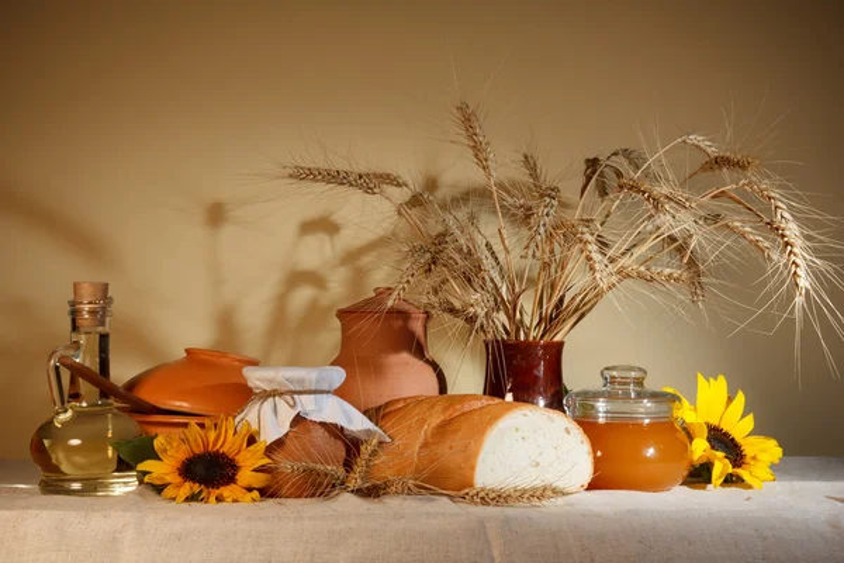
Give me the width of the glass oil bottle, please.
0.08m
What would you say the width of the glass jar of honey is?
0.12m
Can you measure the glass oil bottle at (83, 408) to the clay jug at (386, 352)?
0.34m
